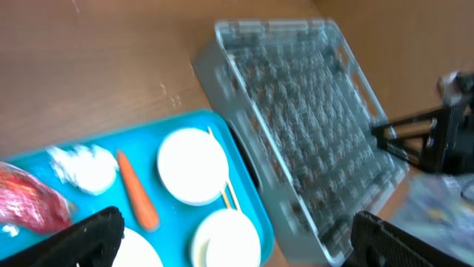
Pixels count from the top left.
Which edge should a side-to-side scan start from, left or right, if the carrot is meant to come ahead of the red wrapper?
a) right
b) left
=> a
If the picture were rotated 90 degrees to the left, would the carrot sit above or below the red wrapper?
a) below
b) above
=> b
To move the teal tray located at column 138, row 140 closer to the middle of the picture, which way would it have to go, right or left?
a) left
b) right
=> b
